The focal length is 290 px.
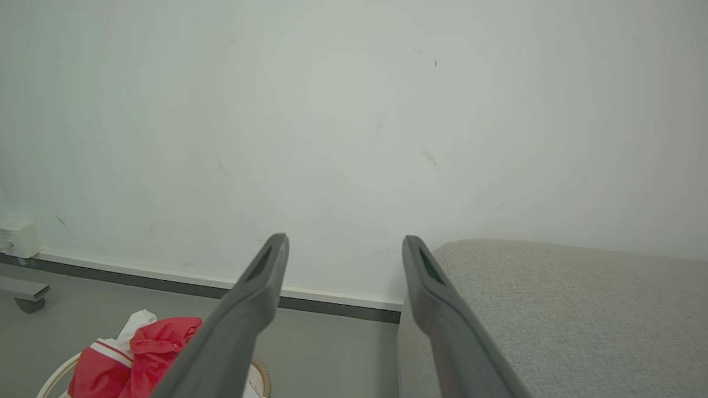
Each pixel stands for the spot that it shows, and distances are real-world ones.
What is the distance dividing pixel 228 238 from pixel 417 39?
578 millimetres

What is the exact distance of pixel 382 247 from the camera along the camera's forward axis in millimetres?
658

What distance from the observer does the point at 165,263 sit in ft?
2.410

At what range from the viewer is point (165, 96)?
22.62 inches

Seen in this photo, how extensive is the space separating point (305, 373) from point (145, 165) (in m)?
0.581

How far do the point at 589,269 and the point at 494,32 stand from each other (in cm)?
39.4

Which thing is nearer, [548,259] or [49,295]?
[548,259]

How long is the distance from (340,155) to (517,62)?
34.7cm

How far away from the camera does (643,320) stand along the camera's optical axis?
0.926 feet

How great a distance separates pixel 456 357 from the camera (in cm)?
6.1

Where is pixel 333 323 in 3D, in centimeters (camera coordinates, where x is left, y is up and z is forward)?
(5.5, -32.2, 71.6)

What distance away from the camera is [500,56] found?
0.499m

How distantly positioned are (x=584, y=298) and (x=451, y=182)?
314 mm

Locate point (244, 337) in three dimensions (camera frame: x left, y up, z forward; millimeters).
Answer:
(28, -35, 69)

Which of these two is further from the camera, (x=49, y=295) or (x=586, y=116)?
(x=49, y=295)

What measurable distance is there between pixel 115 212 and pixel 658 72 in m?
1.156

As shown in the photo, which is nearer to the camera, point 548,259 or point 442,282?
point 442,282

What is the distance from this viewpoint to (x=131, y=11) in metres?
0.522

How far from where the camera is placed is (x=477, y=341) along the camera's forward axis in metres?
0.064

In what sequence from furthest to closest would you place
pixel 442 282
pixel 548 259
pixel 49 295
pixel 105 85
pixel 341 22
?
pixel 49 295 > pixel 105 85 > pixel 341 22 > pixel 548 259 > pixel 442 282

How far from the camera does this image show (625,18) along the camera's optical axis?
45.8 centimetres

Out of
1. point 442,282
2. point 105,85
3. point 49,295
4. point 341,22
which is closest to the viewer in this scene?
point 442,282

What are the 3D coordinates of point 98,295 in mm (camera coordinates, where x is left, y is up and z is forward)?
(690, -259, 718)
